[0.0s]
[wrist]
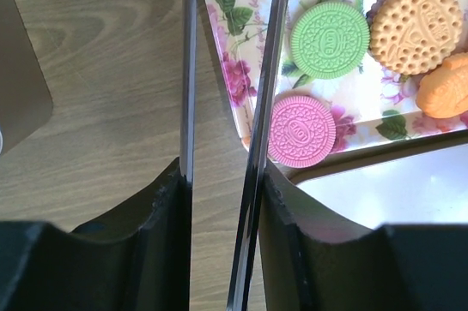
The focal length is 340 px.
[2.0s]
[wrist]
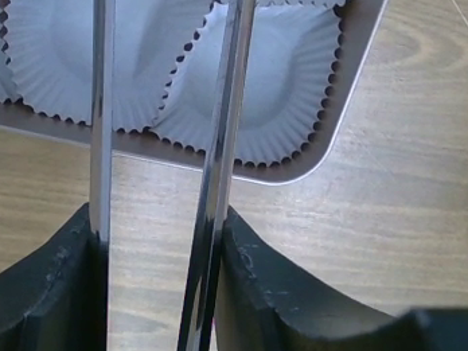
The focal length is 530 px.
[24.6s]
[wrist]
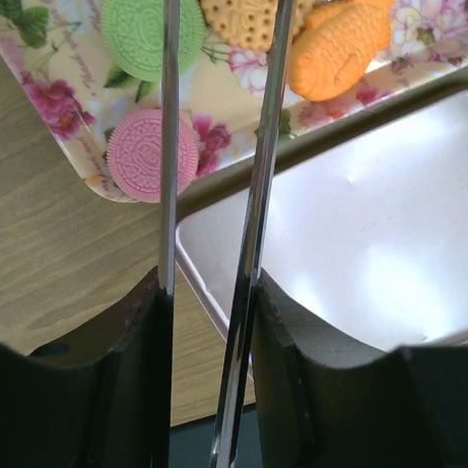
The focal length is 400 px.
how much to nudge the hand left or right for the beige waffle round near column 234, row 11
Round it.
1 centimetre to the right
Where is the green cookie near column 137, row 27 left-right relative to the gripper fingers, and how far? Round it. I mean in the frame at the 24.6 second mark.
3 centimetres to the left
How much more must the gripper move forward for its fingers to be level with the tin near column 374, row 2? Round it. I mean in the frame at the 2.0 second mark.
7 centimetres
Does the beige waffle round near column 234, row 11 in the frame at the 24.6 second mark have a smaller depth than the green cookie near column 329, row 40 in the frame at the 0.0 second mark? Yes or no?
Yes
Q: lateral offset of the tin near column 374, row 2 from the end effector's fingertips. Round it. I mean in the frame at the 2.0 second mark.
8 centimetres to the right
